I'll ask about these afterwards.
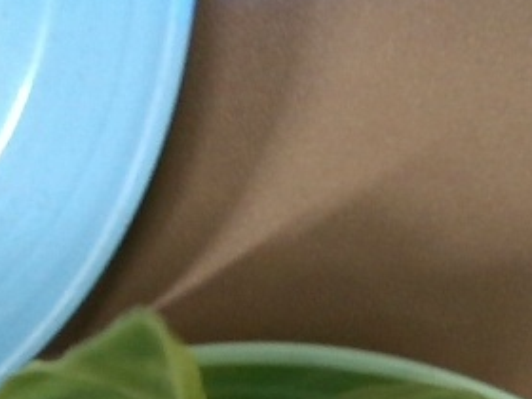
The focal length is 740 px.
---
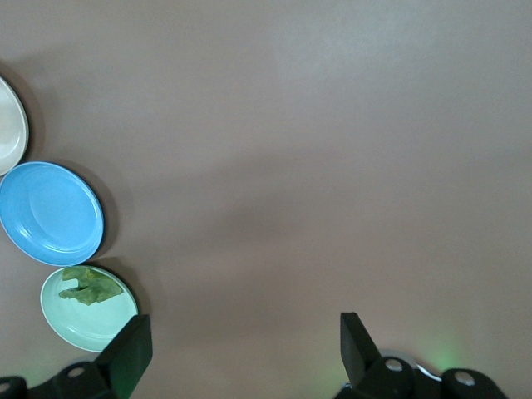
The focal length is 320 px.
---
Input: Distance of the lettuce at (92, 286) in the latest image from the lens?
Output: Approx. 0.610 metres.
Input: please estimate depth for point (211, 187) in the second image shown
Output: Approx. 0.543 metres.
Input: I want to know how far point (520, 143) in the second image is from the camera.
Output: Approx. 0.468 metres.
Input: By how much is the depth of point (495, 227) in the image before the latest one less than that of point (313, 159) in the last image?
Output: 0.379 metres.
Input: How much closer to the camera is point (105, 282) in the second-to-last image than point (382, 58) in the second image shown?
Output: 0.310 metres.
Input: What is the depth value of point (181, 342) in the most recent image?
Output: Approx. 0.652 metres.
